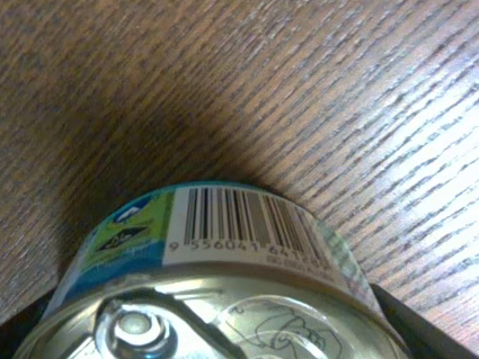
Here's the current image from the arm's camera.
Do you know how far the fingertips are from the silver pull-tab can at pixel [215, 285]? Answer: 41 mm
